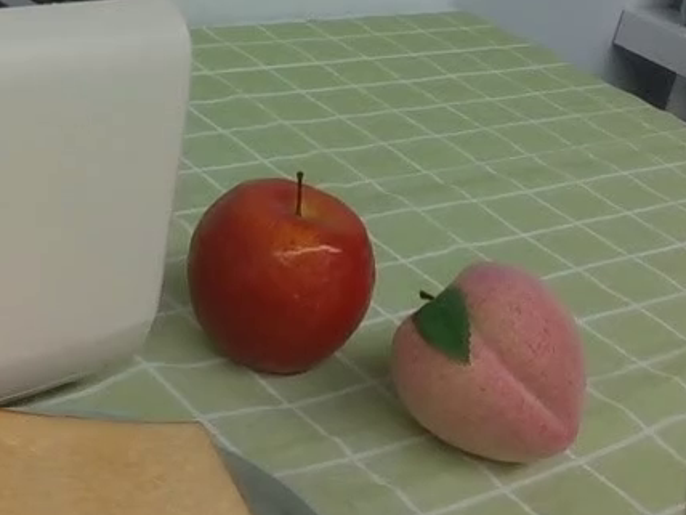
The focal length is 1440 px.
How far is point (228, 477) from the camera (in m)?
0.488
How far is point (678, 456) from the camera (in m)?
0.626
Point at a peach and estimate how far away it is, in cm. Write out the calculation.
Pixel: (486, 352)
Edges: (428, 300), (571, 443)
Apparent size = √((571 − 428)² + (443 − 300)²) = 202 px
Physical size ≈ 7.8 cm
Distance from the camera = focal length × physical size / apparent size = 1440 × 7.8 / 202 = 55.6 cm
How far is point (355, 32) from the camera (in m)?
1.080
